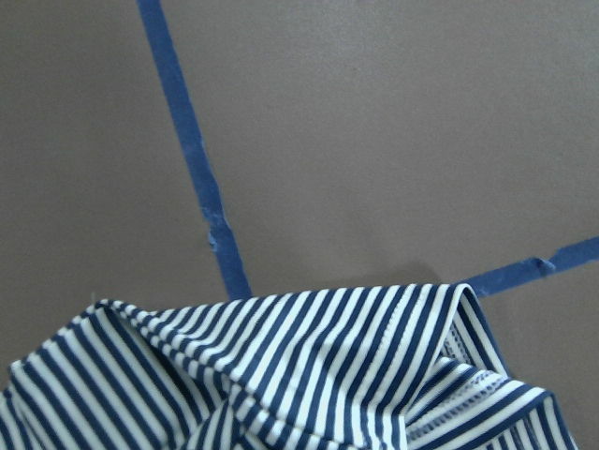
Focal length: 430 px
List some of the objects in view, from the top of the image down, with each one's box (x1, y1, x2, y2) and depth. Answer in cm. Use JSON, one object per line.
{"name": "blue tape", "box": [138, 0, 252, 299], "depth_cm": 18.4}
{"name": "blue tape", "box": [461, 236, 599, 297], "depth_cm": 19.0}
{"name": "striped cloth", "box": [0, 284, 576, 450], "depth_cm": 16.6}

